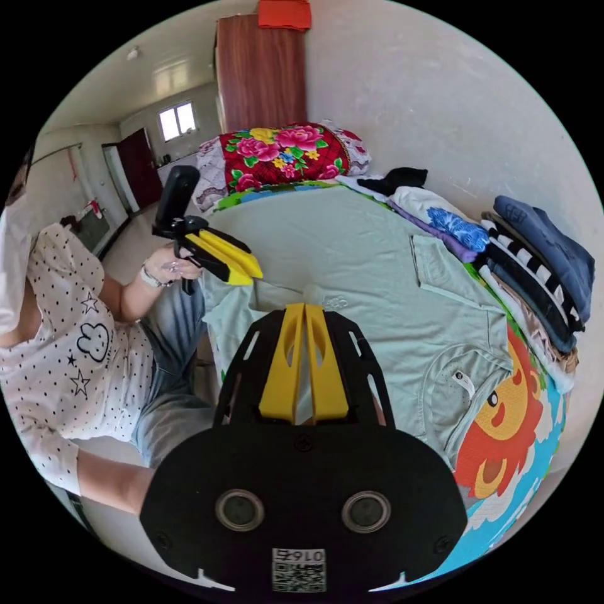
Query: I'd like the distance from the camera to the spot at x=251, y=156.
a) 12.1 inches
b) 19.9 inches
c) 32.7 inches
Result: c) 32.7 inches
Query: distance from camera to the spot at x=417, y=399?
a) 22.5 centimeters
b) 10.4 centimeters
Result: a) 22.5 centimeters
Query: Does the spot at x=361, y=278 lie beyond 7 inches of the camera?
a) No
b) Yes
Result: b) Yes
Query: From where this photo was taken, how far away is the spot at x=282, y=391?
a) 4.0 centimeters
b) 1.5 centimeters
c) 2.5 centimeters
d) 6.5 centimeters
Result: d) 6.5 centimeters
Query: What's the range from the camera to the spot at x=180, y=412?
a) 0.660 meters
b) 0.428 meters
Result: b) 0.428 meters
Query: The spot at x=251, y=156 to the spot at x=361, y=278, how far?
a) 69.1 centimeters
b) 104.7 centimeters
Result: b) 104.7 centimeters
